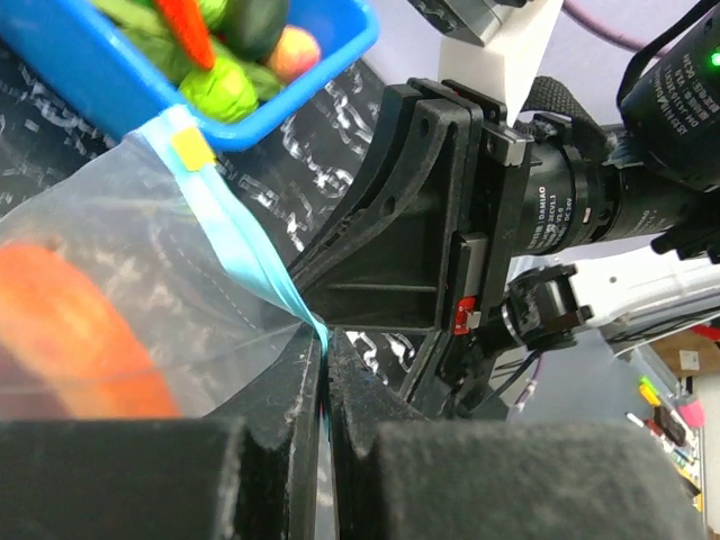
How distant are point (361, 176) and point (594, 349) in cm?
71.0

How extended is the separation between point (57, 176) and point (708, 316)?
0.86m

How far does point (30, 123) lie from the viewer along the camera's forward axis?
1.246 ft

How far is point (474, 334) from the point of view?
596 mm

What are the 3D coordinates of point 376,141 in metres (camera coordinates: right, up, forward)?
(0.007, 0.057, 0.217)

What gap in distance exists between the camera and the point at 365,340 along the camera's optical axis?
509mm

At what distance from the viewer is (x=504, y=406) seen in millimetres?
606

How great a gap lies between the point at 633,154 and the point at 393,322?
0.13 metres

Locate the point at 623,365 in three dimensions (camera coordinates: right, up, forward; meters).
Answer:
(0.444, -0.161, 0.842)

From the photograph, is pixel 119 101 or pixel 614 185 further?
pixel 119 101

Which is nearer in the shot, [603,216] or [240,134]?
[603,216]

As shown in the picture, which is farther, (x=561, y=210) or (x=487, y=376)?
(x=487, y=376)

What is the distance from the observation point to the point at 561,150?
0.21 meters

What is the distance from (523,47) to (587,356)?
0.71 meters

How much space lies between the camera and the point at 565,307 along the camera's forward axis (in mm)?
506

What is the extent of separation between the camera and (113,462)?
3.2 centimetres

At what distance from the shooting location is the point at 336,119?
0.62 meters
